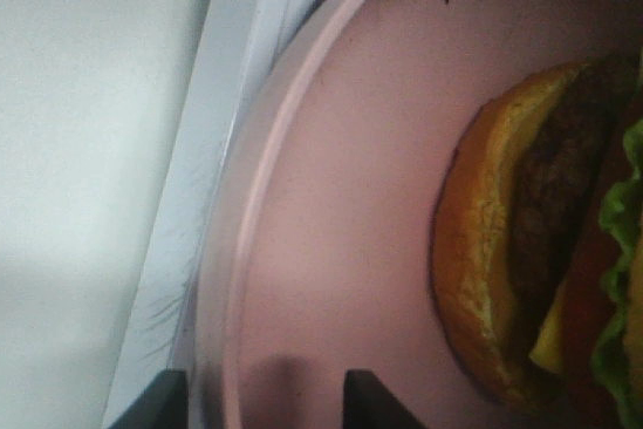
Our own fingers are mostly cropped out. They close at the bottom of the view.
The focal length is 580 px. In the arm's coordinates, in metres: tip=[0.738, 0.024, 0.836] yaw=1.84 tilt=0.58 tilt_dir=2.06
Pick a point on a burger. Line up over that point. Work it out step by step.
Burger: at (540, 246)
Spot straight below the gripper: (192, 353)
Offset right in the image ~ 0.082 m
Offset up in the image ~ 0.026 m
Image right, in the arm's axes = (cos(yaw), sin(yaw)) = (cos(1.84), sin(1.84)) = (-0.266, 0.964)
Image up, in the arm's axes = (-sin(yaw), cos(yaw)) = (-0.964, -0.266)
Move = offset right * image right + offset up * image up = 0.082 * (-0.266, 0.964) + 0.026 * (-0.964, -0.266) = (-0.047, 0.072) m
Target = tip + move = (0.738, 0.024) + (-0.047, 0.072) = (0.691, 0.096) m
Distance to move = sqrt((-0.047)**2 + 0.072**2) = 0.086 m
Lined up before moving (within 0.02 m)? 0.086 >= 0.02, so no
